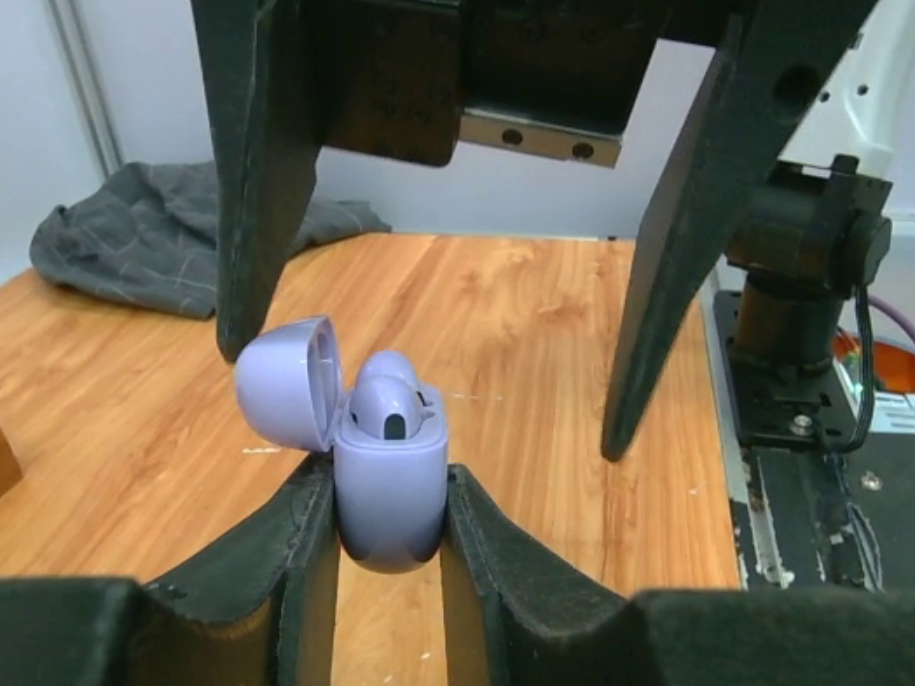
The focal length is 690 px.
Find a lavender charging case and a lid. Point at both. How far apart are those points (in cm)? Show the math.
Lavender charging case: pixel (388, 475), depth ≈ 11.2 cm
Lid: pixel (288, 384), depth ≈ 11.3 cm
Offset in the image plane ≈ 2.2 cm
Depth offset = 11.3 - 11.2 = 0.1 cm
Distance = sqrt(offset in the image plane^2 + depth offset^2) = sqrt(2.2^2 + 0.1^2) = 2.2 cm
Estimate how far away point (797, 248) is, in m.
0.405
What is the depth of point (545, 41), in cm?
16.3
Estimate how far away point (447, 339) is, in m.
0.567
